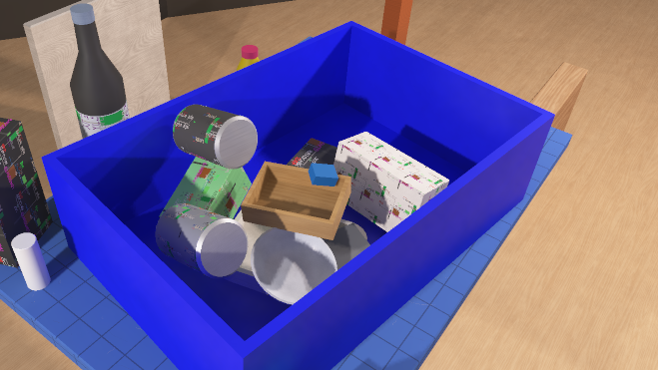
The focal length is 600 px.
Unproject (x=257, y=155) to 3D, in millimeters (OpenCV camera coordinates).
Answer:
(-127, -53, 1050)

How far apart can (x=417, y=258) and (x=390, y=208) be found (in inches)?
5.23

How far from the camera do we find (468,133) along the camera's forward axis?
1.013 m

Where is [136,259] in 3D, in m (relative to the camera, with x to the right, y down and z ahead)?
(-0.214, 0.083, 0.655)

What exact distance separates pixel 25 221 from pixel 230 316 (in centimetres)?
32.3

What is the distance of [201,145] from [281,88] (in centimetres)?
26.1

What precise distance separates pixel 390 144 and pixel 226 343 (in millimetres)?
614

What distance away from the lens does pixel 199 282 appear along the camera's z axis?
32.60 inches

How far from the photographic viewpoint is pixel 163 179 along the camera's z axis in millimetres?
918

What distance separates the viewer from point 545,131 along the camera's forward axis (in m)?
0.911

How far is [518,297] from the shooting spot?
6.247 feet

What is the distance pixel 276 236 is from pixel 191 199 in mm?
135

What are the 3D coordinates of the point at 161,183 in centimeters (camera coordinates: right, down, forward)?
(-26.1, -0.3, 92.0)

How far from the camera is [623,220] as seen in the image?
2.207m

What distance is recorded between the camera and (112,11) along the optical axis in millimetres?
1856

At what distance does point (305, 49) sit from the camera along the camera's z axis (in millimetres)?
1018

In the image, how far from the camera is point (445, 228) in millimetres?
800
